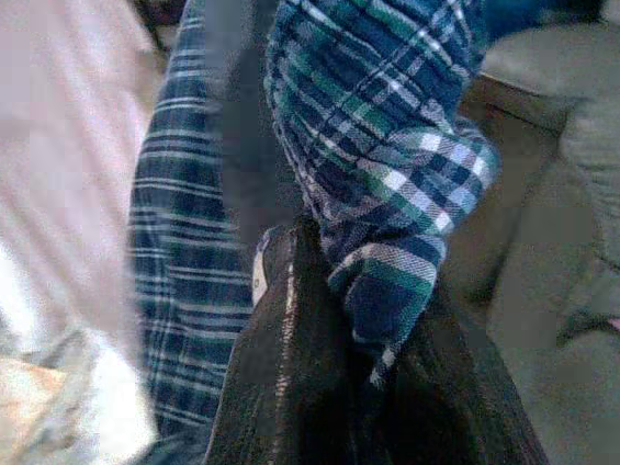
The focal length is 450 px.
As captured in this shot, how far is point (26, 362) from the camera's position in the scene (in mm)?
889

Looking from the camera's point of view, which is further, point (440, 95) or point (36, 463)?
point (36, 463)

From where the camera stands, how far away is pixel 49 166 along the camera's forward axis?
0.57 meters

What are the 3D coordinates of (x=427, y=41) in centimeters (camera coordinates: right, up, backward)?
(1.8, 2.9, -6.7)

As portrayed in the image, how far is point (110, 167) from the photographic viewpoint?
0.65 m

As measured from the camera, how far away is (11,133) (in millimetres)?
520

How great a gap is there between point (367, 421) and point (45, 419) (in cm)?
96.0

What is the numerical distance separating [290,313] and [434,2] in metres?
0.05

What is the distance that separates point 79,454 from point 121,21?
0.72 metres

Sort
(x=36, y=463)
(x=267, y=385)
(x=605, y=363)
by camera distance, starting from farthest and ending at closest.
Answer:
(x=36, y=463) > (x=605, y=363) > (x=267, y=385)

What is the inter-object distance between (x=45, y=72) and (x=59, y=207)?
6.96 inches

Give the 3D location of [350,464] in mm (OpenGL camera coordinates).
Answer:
(6, -32, -63)

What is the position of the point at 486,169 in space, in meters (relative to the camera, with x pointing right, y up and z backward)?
(0.028, 0.010, -0.069)

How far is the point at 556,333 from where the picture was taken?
522 mm

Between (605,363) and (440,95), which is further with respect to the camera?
(605,363)

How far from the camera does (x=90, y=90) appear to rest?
1.930 feet

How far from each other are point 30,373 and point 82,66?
630 millimetres

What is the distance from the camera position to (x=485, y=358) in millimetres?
60

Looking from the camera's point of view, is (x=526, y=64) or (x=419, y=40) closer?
(x=419, y=40)

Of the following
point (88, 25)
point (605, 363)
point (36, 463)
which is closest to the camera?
point (605, 363)

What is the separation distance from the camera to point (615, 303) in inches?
16.78

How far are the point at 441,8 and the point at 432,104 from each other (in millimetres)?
14

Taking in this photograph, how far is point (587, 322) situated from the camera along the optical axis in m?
0.47
